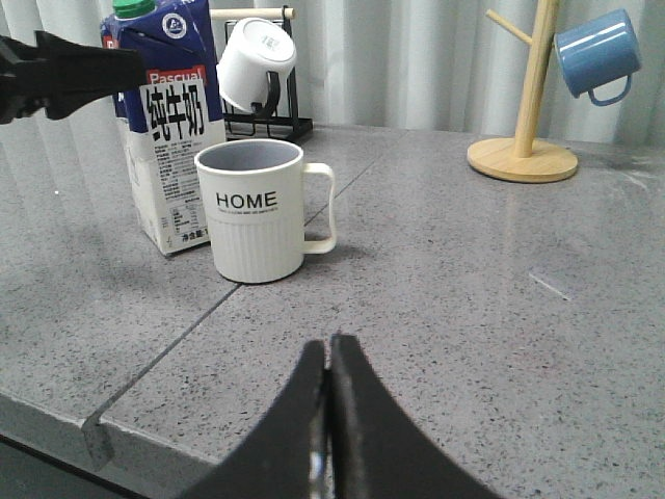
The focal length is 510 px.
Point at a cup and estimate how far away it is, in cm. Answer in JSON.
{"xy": [250, 177], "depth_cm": 35.9}
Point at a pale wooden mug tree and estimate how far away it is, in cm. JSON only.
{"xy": [521, 158], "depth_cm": 61.3}
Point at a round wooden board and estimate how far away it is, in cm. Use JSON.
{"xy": [553, 163], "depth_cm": 59.5}
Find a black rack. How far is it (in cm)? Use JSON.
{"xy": [243, 125], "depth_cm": 81.6}
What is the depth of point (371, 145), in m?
0.720
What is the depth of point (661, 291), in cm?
38.2
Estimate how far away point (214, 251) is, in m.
0.410
